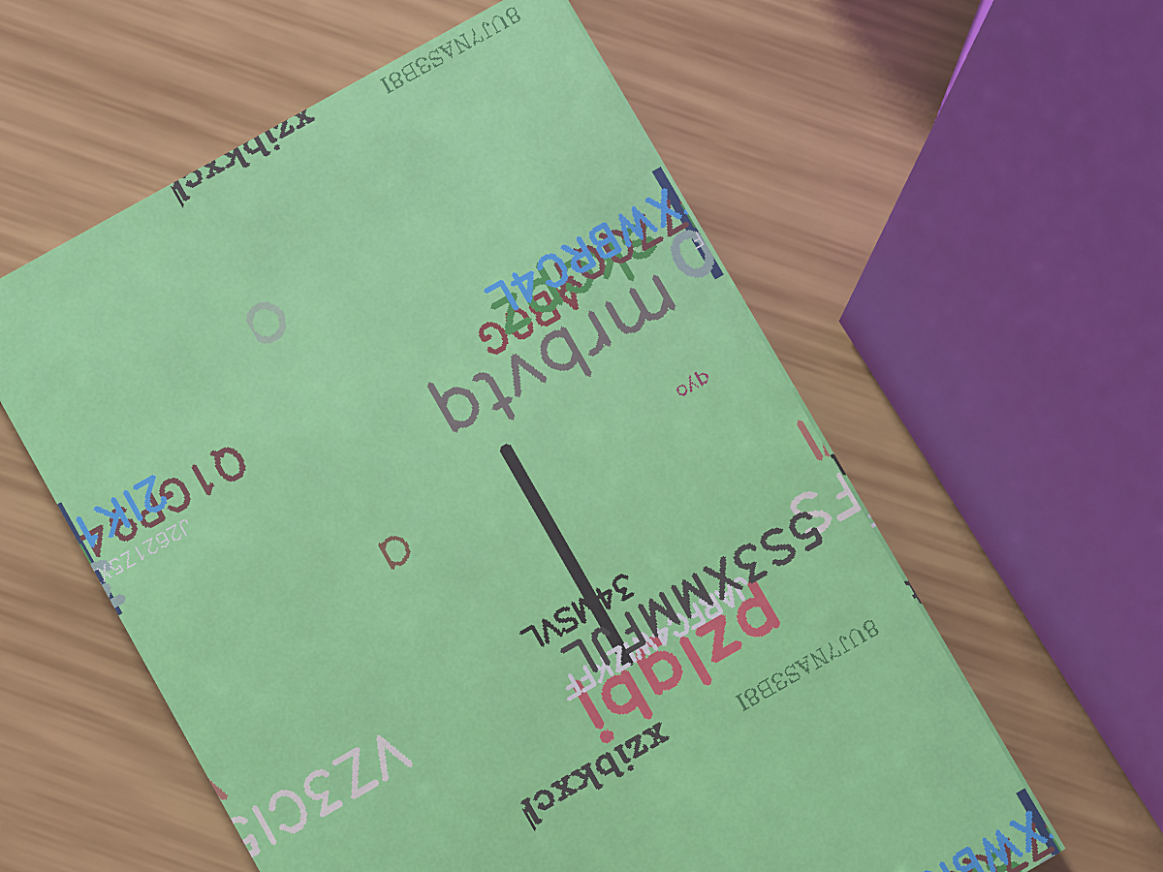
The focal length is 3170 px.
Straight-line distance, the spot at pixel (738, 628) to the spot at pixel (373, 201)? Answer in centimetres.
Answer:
11.0
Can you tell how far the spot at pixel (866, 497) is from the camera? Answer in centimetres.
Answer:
62.3
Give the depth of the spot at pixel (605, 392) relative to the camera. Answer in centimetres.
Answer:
61.4
